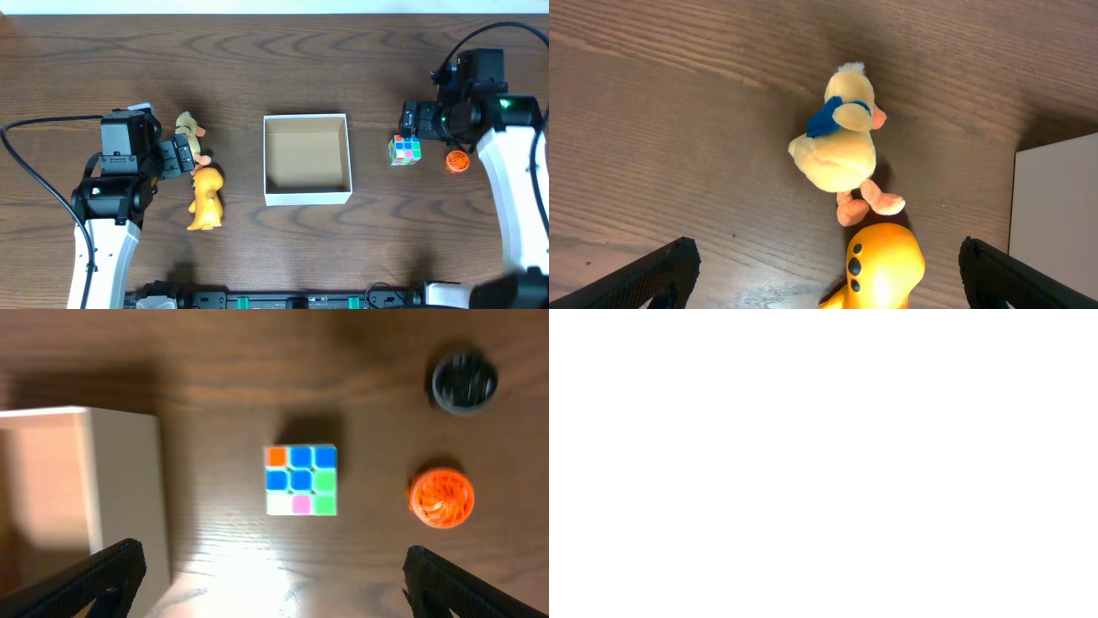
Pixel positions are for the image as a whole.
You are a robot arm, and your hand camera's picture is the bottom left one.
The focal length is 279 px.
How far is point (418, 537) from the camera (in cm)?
27.1
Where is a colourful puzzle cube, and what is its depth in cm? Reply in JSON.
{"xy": [301, 479], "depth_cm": 22.2}
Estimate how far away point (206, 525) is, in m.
0.29
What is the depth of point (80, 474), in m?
0.30
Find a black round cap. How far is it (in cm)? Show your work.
Location: (464, 380)
Opposite edges: (441, 360), (485, 404)
Size in pixels = sqrt((485 - 441)^2 + (404 - 360)^2) = 62 px
Real size: about 5.2 cm
Distance = focal length * real size / size in pixels = 279 * 5.2 / 62 = 23.4 cm
